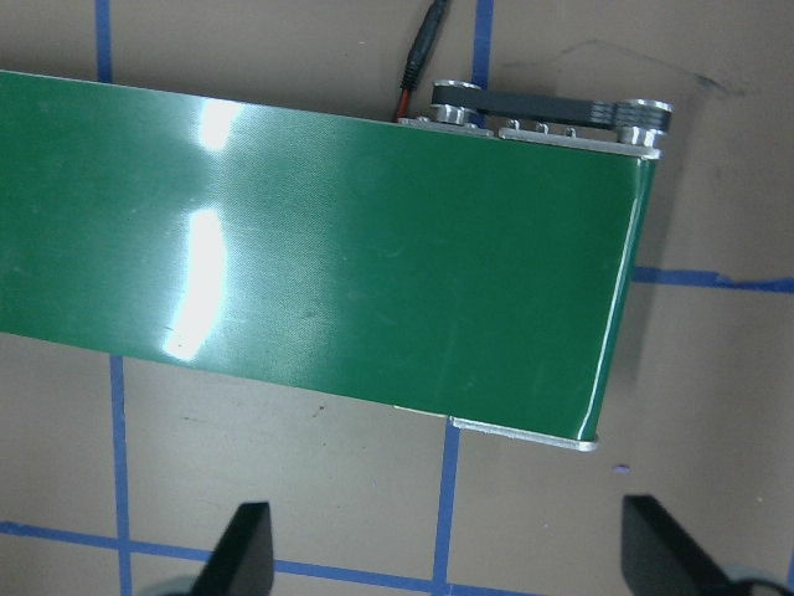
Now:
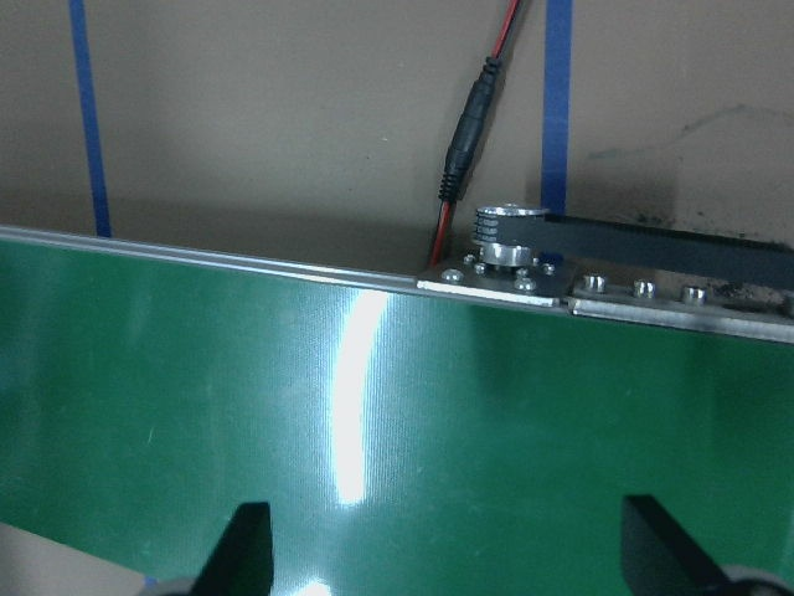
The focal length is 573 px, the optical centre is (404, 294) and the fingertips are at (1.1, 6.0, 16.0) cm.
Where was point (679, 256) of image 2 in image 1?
[562, 109]
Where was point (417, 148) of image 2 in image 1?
[384, 51]
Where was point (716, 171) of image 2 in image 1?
[580, 80]
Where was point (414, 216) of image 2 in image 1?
[379, 101]
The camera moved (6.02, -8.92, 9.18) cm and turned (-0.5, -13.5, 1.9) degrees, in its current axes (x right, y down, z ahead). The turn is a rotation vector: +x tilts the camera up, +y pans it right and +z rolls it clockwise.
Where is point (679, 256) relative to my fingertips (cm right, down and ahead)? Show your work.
Same point in image 1: (562, 109)
Lens distortion: small
With the camera's turn undone = (562, 109) rotated by (0.5, 13.5, -1.9) degrees = (714, 77)
Shift in y = 77 - 256 = -179 px
Pixels from centre = 77 - 294 = -217 px
Depth = (focal length · move down - pixels from centre · move ahead) / shift = (573 · (-8.92) - (-217) · 9.18) / (-179) = (-5111.16 - (-1992.06)) / (-179) = -3119.1 / (-179) = 17.4 cm
Right of the camera = (x - centre x) · depth / focal length = (679 - 404) · 17.4 / 573 = 8.4 cm
Down from the camera = (y - centre y) · depth / focal length = (256 - 294) · 17.4 / 573 = -1.2 cm
Offset = (right, down, depth) - fingertips = (8.4, -1.2, 17.4) - (1.1, 6.0, 16.0) = (7.3, -7.2, 1.4) cm
Would closing now pinch that exact spot? no
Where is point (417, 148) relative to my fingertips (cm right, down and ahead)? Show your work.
Same point in image 1: (384, 51)
Lens distortion: small
With the camera's turn undone = (384, 51) rotated by (0.5, 13.5, -1.9) degrees = (512, 39)
Shift in y = 39 - 148 = -109 px
Pixels from centre = 39 - 294 = -255 px
Depth = (focal length · move down - pixels from centre · move ahead) / shift = (573 · (-8.92) - (-255) · 9.18) / (-109) = (-5111.16 - (-2340.9)) / (-109) = -2770.26 / (-109) = 25.4 cm
Right of the camera = (x - centre x) · depth / focal length = (417 - 404) · 25.4 / 573 = 0.6 cm
Down from the camera = (y - centre y) · depth / focal length = (148 - 294) · 25.4 / 573 = -6.5 cm
Offset = (right, down, depth) - fingertips = (0.6, -6.5, 25.4) - (1.1, 6.0, 16.0) = (-0.5, -12.5, 9.4) cm
Would closing now pinch that exact spot? no
